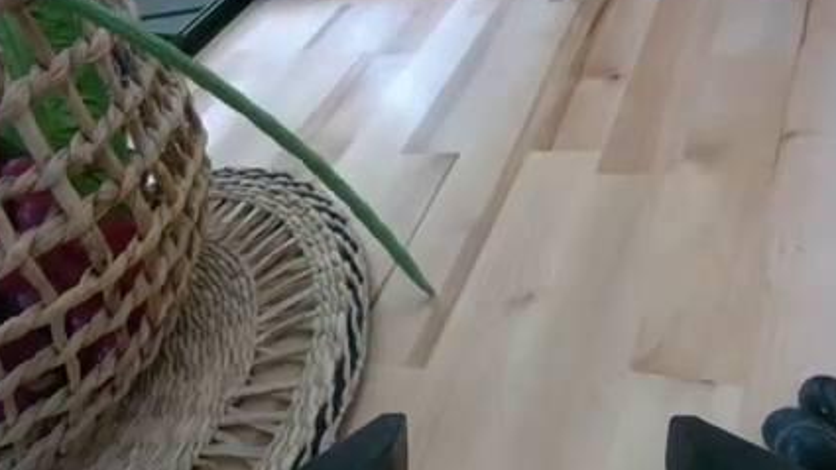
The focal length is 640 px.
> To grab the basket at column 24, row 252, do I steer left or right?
Left.
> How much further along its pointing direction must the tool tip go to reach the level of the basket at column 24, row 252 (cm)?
Roughly 12.1 cm ahead of the tips.
